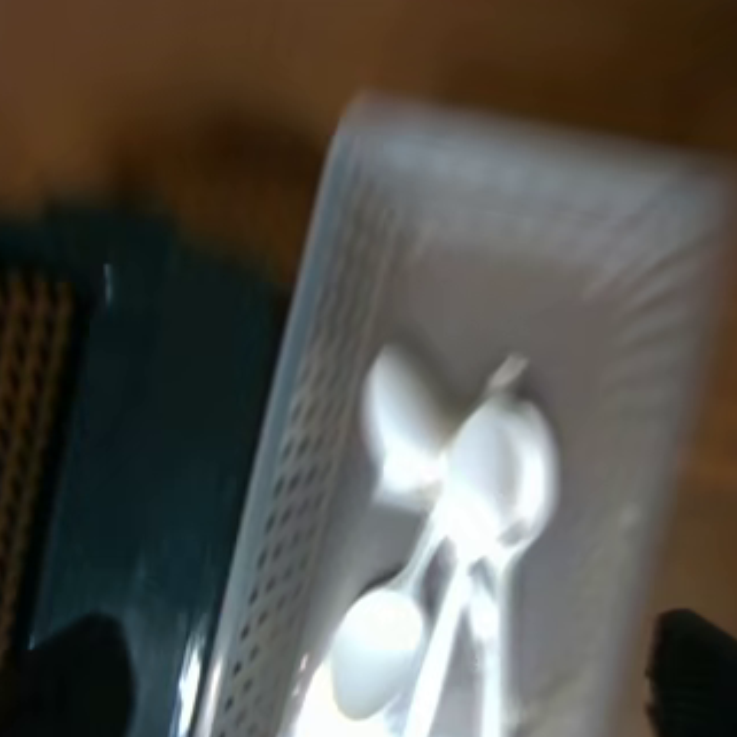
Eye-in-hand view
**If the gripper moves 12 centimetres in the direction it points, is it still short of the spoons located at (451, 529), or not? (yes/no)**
yes

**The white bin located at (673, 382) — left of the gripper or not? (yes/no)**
no

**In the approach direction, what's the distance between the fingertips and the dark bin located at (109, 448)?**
0.239 metres

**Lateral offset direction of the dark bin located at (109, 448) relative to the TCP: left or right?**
left

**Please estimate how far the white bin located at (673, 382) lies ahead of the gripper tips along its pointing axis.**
0.223 metres

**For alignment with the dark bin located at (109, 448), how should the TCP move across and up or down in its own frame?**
left by 0.129 metres, down by 0.098 metres

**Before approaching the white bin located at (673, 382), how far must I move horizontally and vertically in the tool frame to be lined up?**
right by 0.126 metres, down by 0.055 metres

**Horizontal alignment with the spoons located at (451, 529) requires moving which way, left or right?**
right

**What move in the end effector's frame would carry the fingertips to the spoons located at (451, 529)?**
right by 0.032 metres, down by 0.121 metres, forward by 0.208 metres

